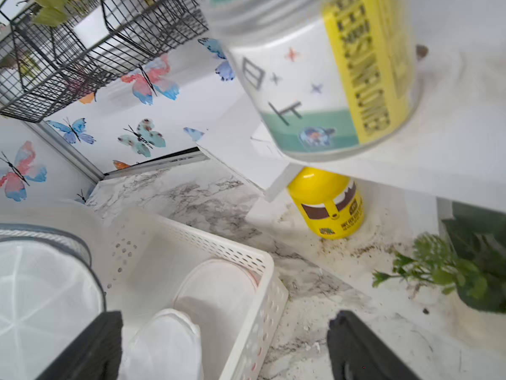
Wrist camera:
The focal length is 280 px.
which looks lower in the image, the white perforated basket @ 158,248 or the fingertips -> the fingertips
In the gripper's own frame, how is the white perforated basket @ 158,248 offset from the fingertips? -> 0.113 m to the left / 0.268 m down / 0.342 m forward
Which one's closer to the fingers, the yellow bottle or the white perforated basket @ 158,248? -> the yellow bottle
